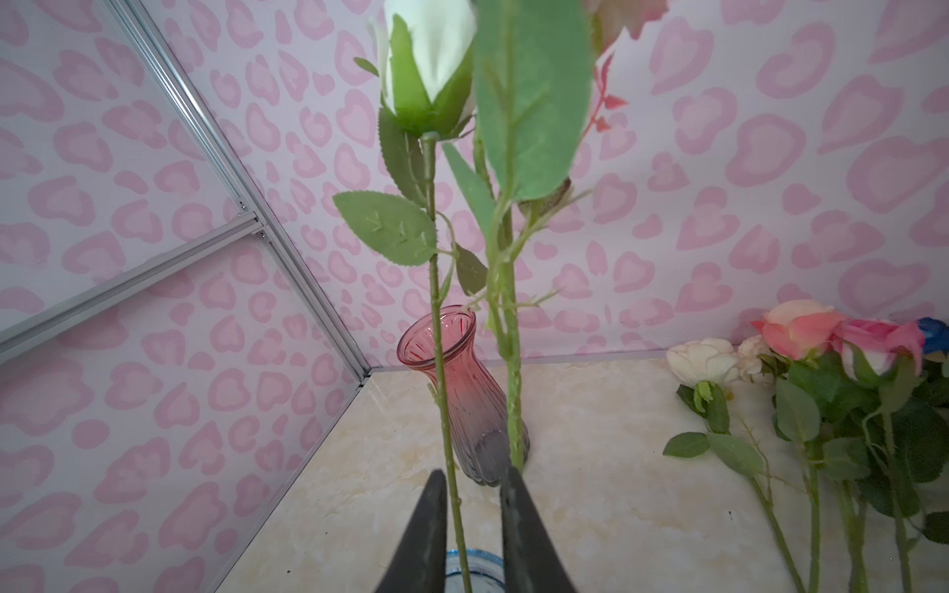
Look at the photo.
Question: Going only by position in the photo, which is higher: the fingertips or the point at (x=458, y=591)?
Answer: the fingertips

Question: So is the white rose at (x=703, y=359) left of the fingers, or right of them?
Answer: right

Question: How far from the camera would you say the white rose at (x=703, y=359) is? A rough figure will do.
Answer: ~16 in

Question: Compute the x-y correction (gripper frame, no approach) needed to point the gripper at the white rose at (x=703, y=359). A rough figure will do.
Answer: right: 12 in and down: 6 in

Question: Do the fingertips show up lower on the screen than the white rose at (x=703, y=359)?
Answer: yes

